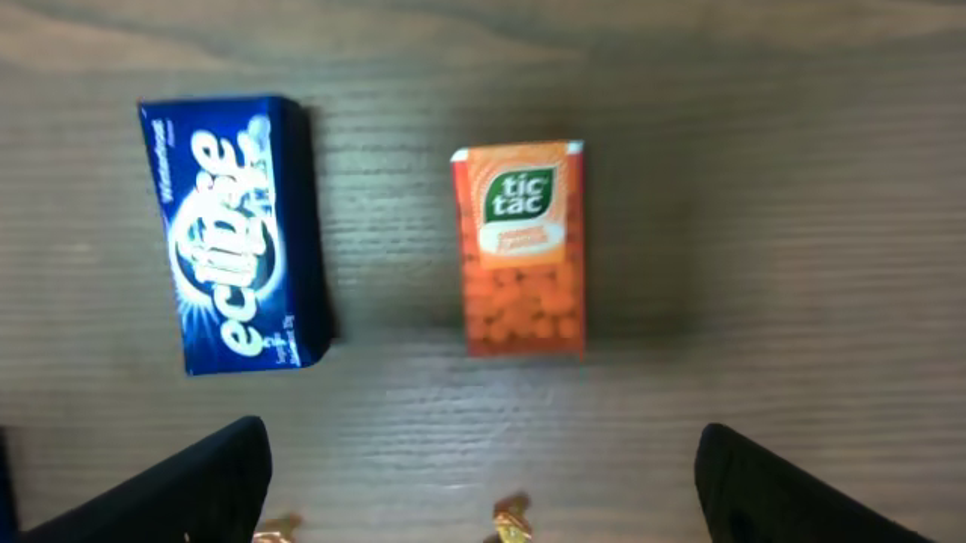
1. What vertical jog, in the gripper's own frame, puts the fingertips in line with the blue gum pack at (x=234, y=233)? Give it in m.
up: 0.023 metres
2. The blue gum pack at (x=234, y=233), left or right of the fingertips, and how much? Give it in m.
left: 0.072 metres
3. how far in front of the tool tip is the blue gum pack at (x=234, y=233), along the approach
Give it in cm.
5.5 centimetres
